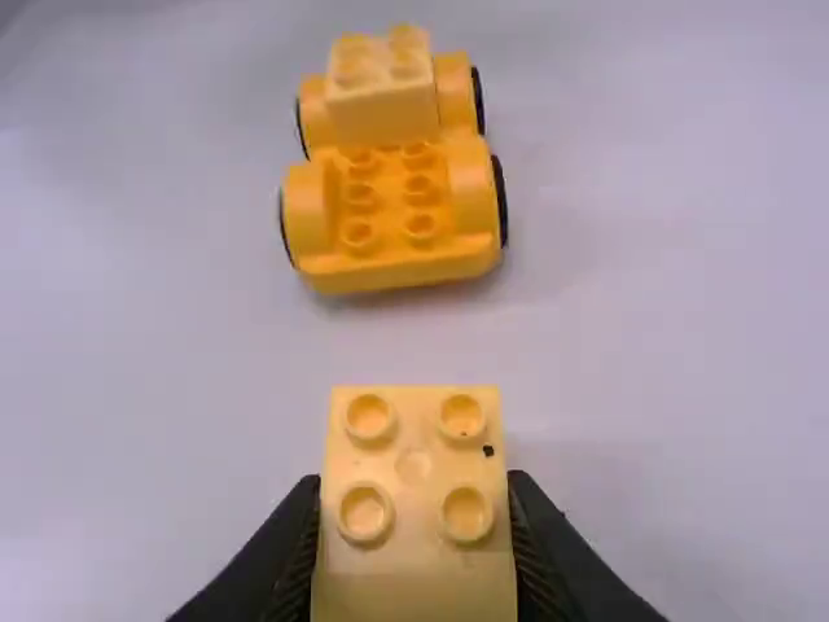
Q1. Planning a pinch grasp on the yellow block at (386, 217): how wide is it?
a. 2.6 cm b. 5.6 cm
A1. b

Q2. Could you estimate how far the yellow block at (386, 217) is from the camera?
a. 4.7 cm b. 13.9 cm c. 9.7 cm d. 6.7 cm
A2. b

